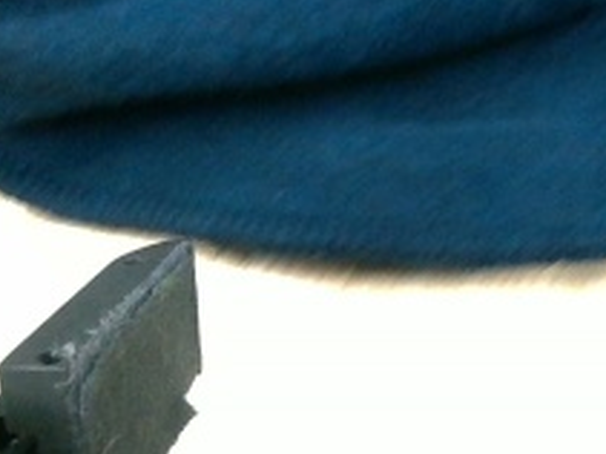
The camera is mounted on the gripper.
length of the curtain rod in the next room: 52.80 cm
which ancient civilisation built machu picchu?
the inca

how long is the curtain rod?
52.80 cm

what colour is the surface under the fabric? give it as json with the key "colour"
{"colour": "white"}

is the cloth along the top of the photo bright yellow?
no, it's blue

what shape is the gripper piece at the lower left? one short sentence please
it's blocky and angular, with flat faces.

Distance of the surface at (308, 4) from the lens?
About 0.137 m.

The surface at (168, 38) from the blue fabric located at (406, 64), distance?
About 0.054 m.

